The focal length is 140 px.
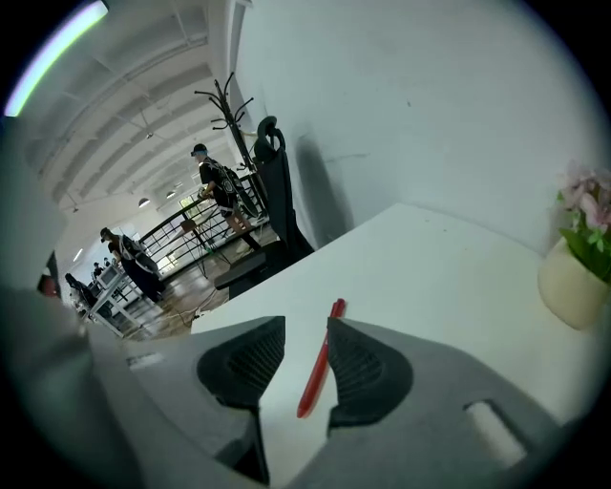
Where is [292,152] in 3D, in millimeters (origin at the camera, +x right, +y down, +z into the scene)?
(-88, -641, 901)

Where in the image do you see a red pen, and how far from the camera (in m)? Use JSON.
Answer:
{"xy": [319, 365], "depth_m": 0.138}

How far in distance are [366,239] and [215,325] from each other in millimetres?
357

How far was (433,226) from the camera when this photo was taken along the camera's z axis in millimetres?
258

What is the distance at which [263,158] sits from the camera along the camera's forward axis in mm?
719

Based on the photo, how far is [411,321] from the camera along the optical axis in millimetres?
144

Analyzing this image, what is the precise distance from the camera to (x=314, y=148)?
664mm

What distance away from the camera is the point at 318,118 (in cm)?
51.2

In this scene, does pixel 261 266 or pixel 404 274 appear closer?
pixel 404 274

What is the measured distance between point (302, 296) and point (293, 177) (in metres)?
1.074

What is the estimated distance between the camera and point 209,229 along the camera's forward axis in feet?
8.447

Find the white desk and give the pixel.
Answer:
[449,277]

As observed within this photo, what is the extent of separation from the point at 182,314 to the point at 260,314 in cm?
228.8

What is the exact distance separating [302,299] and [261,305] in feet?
0.258

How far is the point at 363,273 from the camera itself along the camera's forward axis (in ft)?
0.768

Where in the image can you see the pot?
[573,277]

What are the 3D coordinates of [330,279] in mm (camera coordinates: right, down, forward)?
(45, 62, 248)

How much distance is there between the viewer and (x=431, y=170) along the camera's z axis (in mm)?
264

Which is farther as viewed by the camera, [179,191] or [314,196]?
[179,191]

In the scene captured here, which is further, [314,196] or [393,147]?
[314,196]
